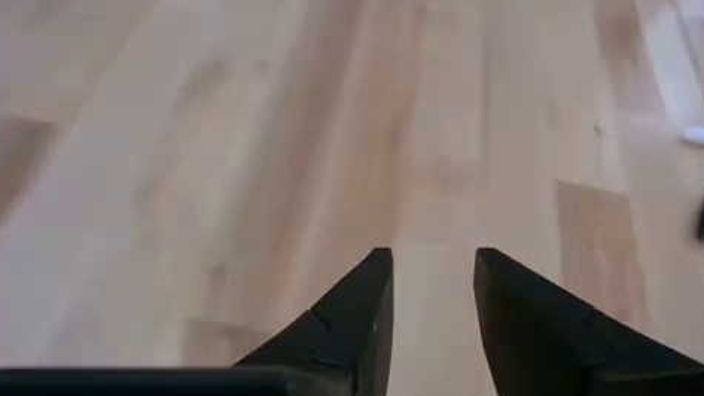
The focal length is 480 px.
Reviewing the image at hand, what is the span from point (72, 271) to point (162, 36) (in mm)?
155

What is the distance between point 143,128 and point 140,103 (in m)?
0.018

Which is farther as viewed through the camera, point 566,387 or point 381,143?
point 381,143

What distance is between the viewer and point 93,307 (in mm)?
210

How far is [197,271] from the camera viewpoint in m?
0.223

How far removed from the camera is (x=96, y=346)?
0.202 metres

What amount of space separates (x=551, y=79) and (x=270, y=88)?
7.46 inches

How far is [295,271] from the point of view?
227 mm

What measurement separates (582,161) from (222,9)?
0.820 ft

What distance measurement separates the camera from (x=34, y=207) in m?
0.232

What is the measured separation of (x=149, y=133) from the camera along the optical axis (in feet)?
0.857

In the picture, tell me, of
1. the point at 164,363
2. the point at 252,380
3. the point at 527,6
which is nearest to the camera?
the point at 252,380

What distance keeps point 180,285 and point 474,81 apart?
0.214m

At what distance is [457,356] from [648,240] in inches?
5.33

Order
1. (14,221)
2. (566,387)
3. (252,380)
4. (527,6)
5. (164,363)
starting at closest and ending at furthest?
1. (252,380)
2. (566,387)
3. (164,363)
4. (14,221)
5. (527,6)

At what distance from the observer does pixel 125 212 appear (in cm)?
23.5

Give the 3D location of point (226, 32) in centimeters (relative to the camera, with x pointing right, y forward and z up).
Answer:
(-7.8, 31.0, 10.5)

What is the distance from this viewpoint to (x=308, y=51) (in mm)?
309

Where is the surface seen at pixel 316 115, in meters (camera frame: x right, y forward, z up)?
(-0.020, 0.280, 0.048)

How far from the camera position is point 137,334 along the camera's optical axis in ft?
0.676

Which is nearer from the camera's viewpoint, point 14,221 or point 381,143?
point 14,221

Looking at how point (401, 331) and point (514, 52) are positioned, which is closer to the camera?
point (401, 331)

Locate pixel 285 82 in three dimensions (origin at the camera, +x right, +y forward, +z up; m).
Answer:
(-0.039, 0.292, 0.069)
